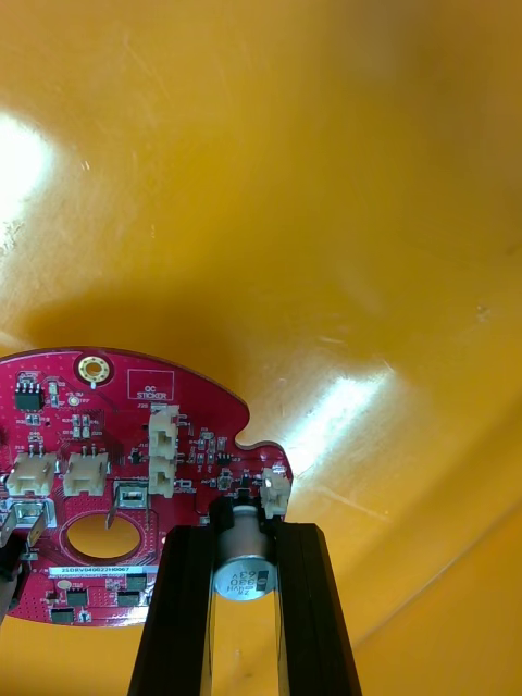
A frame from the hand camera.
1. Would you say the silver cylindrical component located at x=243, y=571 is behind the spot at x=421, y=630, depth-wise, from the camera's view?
no
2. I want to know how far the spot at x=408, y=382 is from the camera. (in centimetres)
13.0 cm
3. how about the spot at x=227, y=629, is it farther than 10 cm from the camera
yes
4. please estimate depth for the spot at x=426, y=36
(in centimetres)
9.1 cm
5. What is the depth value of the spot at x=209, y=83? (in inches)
3.5 in
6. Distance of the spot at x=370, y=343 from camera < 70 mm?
no
